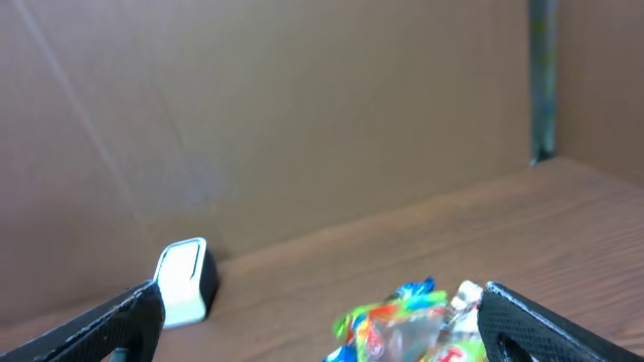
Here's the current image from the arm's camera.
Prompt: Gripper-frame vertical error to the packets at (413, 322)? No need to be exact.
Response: 8 inches down.

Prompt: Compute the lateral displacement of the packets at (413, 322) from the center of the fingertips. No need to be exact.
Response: 4 inches right.

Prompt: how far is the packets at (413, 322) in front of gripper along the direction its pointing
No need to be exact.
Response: 7 inches.

